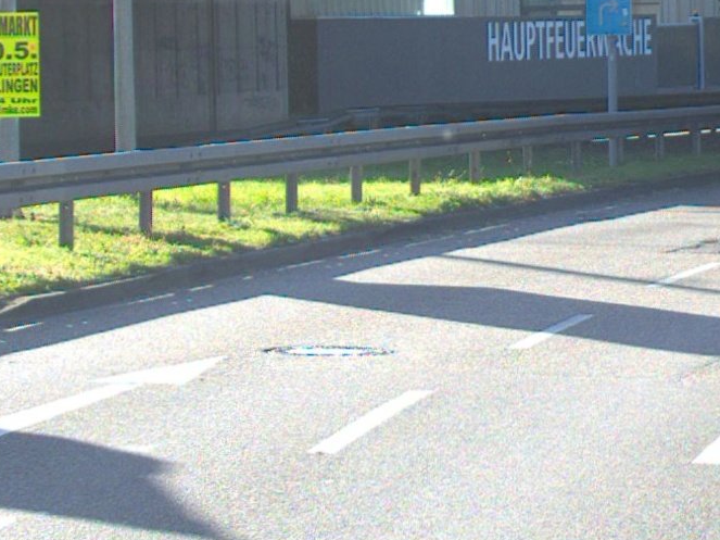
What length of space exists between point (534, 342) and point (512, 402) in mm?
4181

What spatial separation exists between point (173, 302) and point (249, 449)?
952 cm

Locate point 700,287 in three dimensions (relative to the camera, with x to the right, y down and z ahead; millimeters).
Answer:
(2602, 131, 28318)

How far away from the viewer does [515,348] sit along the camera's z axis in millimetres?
22420

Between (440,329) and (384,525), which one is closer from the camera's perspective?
(384,525)

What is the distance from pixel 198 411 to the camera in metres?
17.9

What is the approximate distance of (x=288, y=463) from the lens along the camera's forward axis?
15.7 m

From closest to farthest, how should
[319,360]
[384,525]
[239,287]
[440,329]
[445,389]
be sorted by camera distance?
[384,525] < [445,389] < [319,360] < [440,329] < [239,287]

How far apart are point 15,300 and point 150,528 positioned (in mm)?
10560

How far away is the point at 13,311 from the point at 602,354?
3698 mm

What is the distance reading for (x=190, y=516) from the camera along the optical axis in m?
13.8

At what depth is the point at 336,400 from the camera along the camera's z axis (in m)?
18.7

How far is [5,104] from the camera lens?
7260cm

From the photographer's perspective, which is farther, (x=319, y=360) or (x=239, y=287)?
(x=239, y=287)

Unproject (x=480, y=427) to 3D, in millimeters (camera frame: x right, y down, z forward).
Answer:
(556, 724, 17250)

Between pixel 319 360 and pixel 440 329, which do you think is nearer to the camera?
pixel 319 360

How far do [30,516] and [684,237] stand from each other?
867 inches

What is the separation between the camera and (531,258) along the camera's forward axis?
32014 mm

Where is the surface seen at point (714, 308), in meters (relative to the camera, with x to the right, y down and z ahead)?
(2.52, 0.27, 26.42)

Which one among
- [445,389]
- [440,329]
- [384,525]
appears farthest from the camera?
[440,329]

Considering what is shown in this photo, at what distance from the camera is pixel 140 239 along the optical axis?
30.8 meters

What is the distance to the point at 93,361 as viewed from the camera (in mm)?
20997

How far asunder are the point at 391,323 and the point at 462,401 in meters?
5.68
